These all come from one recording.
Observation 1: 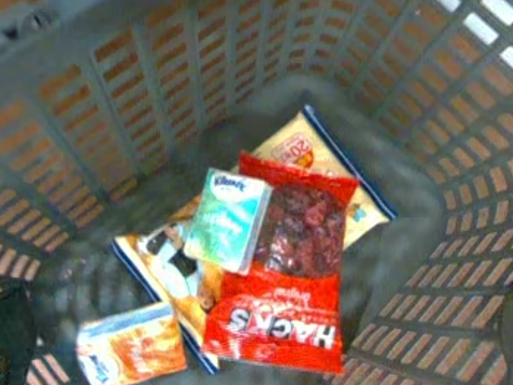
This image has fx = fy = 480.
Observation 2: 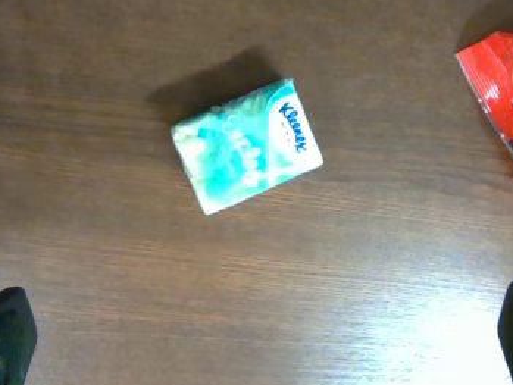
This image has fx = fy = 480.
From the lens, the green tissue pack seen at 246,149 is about 10 inches away.
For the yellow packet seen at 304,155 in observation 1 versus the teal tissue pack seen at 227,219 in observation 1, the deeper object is the yellow packet.
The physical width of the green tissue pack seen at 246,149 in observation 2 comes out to 3 inches.
